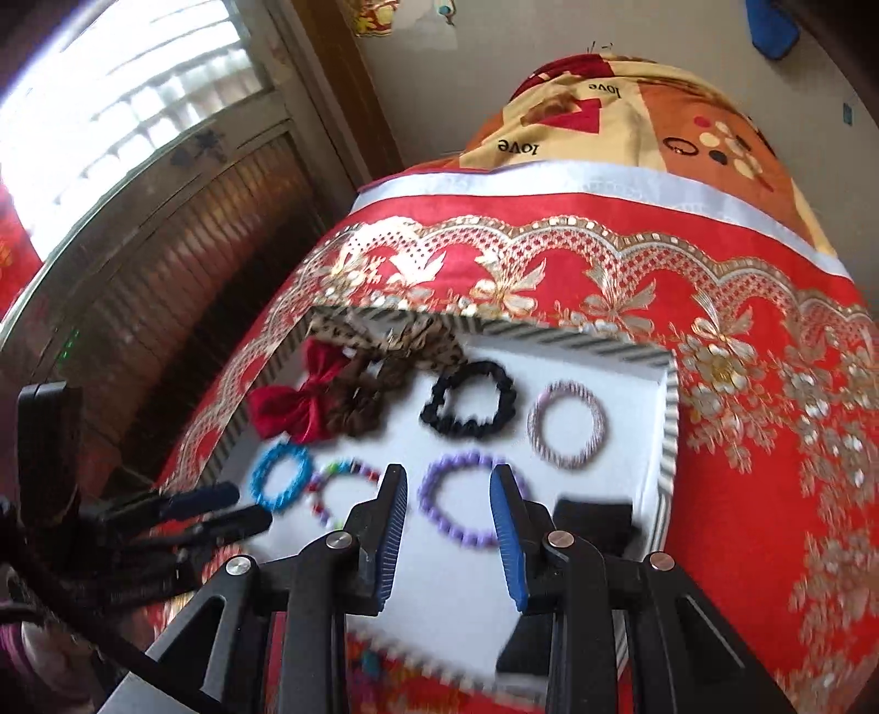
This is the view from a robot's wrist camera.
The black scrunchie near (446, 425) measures 6.0cm across.
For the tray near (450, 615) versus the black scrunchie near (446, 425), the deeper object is the black scrunchie.
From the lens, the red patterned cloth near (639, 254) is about 26.2cm away.
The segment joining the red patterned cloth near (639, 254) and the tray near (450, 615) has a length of 33.1cm.
